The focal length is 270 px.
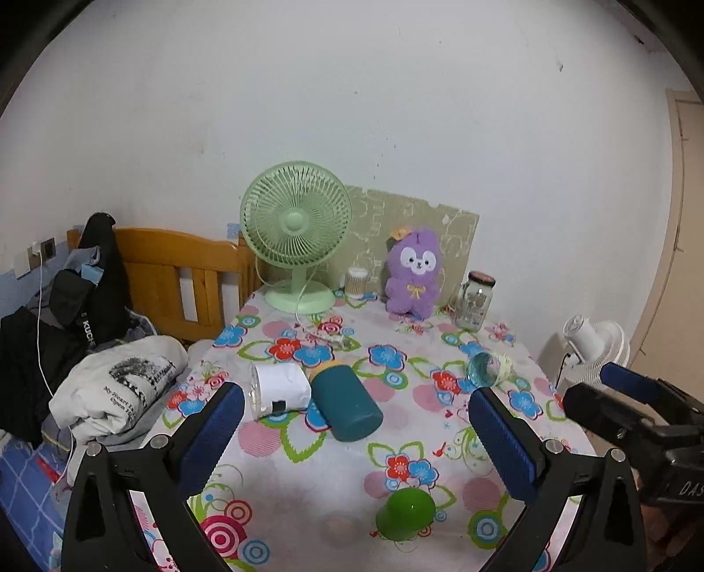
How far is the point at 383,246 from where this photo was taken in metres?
0.71

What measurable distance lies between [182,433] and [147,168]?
0.93 m

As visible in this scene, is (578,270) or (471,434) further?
(578,270)

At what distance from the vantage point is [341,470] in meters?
0.28

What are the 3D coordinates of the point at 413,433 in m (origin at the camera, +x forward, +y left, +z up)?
(0.344, -0.083, -0.177)

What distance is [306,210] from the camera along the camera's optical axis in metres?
0.47

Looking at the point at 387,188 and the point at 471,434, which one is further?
the point at 387,188

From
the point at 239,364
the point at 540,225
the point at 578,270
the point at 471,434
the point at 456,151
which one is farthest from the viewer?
the point at 578,270

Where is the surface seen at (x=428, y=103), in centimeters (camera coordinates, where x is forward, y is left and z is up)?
(53.2, -19.0, 52.4)

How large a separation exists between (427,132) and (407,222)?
0.837 ft

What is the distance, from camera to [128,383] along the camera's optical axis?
0.38 m

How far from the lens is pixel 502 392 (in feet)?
1.44

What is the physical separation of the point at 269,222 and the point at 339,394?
0.33 m

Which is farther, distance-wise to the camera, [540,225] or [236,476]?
[540,225]

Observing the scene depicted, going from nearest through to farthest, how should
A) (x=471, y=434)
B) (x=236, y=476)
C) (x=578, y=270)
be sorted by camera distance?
1. (x=236, y=476)
2. (x=471, y=434)
3. (x=578, y=270)

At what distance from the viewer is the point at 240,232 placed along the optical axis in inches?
25.63

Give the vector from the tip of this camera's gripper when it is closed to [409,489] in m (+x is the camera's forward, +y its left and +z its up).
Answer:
(0.089, -0.055, -0.146)

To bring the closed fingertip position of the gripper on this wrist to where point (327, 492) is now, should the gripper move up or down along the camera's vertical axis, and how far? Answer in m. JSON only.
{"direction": "down", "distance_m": 0.171}

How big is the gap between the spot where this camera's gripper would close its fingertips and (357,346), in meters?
0.39

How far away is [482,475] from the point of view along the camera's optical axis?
0.917 ft

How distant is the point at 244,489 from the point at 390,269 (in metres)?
0.57

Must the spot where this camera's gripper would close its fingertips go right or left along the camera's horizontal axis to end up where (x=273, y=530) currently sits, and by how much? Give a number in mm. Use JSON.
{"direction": "left", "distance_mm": 81}

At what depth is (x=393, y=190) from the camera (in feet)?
2.12

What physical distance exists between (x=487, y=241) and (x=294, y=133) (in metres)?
0.60

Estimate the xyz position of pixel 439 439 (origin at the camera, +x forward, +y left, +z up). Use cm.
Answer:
(33.6, -12.1, -18.7)

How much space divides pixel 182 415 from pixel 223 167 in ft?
2.07

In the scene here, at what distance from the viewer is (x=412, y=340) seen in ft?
1.88
